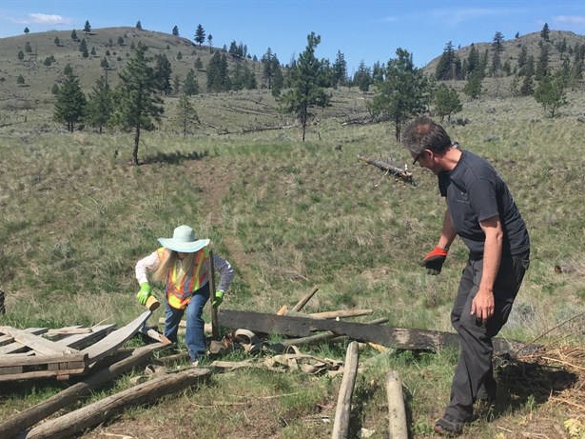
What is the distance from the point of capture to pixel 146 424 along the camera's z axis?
422 cm

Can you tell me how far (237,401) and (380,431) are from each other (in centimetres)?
133

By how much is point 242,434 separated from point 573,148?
98.9 ft

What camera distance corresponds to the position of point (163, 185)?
24.1m

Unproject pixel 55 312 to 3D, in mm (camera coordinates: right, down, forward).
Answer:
(-4219, 1661, 9083)

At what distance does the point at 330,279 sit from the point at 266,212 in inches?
255

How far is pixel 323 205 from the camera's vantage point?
879 inches

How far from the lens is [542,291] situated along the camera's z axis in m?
12.1

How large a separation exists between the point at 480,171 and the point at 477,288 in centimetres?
89

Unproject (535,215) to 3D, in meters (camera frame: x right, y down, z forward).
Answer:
(9.72, -0.15, 20.30)

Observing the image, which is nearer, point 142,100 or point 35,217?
point 35,217

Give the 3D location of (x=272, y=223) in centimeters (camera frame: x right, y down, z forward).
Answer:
(-81, 15, 2062)

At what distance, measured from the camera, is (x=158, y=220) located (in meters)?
20.6

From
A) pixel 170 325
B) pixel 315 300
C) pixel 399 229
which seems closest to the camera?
pixel 170 325

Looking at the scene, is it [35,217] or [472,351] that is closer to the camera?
[472,351]

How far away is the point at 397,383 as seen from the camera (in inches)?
171

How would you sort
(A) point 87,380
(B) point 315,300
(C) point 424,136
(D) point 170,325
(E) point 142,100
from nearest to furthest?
(C) point 424,136, (A) point 87,380, (D) point 170,325, (B) point 315,300, (E) point 142,100

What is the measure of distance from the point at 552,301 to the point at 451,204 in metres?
8.71

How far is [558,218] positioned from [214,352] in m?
17.9

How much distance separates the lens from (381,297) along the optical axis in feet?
44.9

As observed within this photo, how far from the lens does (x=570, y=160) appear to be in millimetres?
25767

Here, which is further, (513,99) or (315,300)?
(513,99)

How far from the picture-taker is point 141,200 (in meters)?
22.4
